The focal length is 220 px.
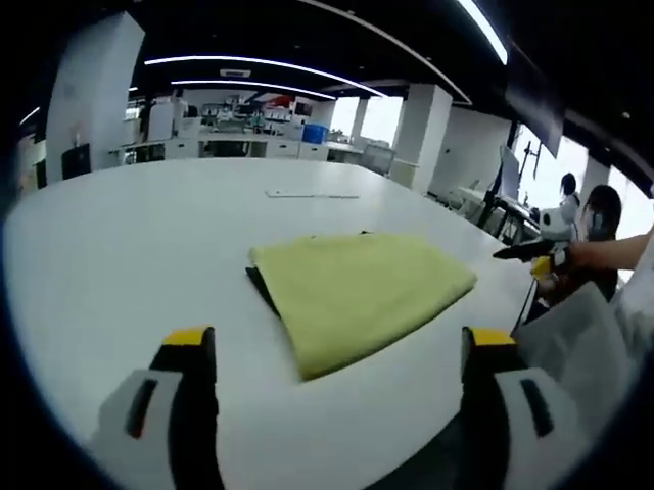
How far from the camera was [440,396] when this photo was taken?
0.157 m

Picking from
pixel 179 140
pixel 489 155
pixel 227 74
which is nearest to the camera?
pixel 179 140

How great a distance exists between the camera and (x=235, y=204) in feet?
1.507

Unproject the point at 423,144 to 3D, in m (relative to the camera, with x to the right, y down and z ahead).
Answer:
(1.792, -1.935, 3.847)

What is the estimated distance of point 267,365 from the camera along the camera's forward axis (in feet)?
0.547

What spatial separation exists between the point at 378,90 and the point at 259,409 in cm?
670.1

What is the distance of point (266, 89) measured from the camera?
17.660 feet

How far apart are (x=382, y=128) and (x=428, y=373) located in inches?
248.58

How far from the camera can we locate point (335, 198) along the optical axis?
24.89 inches

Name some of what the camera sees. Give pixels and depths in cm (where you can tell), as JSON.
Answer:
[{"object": "dark strip", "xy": [264, 290], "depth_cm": 25.4}, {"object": "white table", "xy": [123, 265]}, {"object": "yellow-green garment", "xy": [360, 291], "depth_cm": 28.4}]

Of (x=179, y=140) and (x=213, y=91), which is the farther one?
(x=213, y=91)

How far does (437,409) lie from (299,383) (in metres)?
0.138

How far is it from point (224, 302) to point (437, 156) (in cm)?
504.9

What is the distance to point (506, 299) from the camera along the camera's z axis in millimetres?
326

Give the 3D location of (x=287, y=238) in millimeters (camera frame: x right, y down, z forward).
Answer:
(-85, -1, 375)

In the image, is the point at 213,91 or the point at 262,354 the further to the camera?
the point at 213,91

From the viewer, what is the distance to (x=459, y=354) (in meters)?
0.208

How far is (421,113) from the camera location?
12.127 ft
